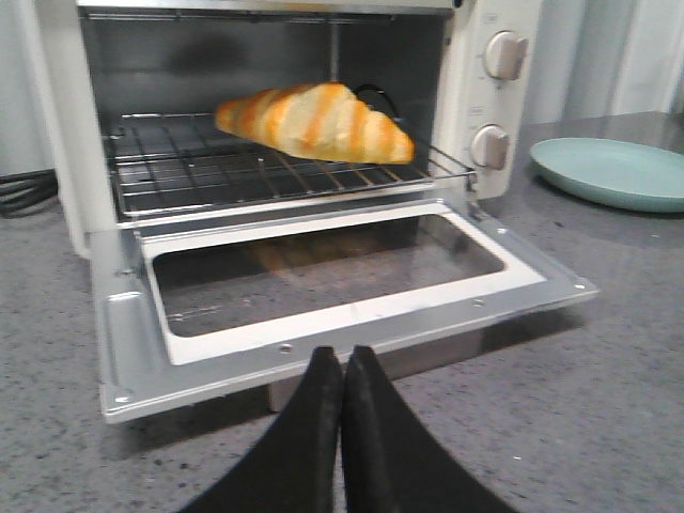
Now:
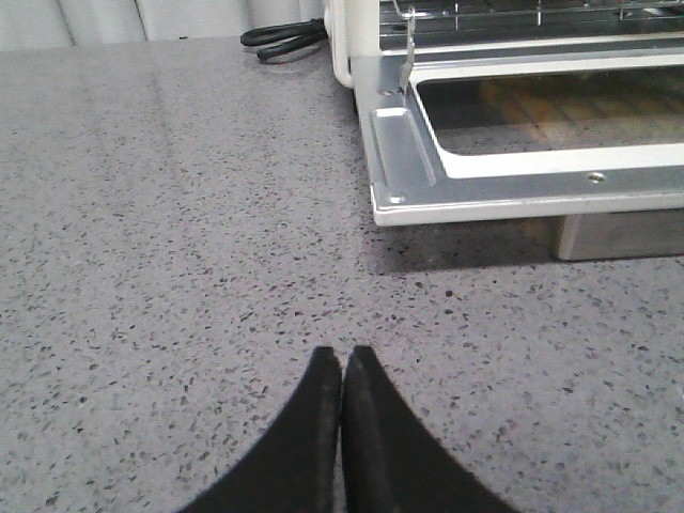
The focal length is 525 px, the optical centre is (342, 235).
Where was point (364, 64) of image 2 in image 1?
[100, 241]
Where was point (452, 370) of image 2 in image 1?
out of view
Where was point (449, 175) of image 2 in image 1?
[172, 362]
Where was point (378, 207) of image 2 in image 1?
[108, 409]
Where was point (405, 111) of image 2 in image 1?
[137, 295]
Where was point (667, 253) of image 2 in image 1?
hidden
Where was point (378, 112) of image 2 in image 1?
[112, 298]
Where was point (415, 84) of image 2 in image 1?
[150, 261]
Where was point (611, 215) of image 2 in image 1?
[301, 374]
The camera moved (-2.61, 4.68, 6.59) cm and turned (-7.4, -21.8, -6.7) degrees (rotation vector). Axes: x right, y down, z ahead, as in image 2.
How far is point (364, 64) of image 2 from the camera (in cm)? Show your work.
Match in image 1: (100, 241)
Lens distortion: small
Without the rotation = (100, 241) rotated by (7.4, 21.8, 6.7) degrees = (318, 160)
Parallax in y = 160 - 64 = 96 px
Pixels from centre = 160 - 235 = -75 px
Depth = (focal length * move down - pixels from centre * move ahead) / parallax = (525 * 4.68 - (-75) * 6.59) / 96 = (2457 - (-494.25)) / 96 = 2951.25 / 96 = 30.7 cm
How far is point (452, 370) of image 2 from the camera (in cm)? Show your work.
Match in image 1: out of view, so can't triangulate
Depth ~ 17.4 cm
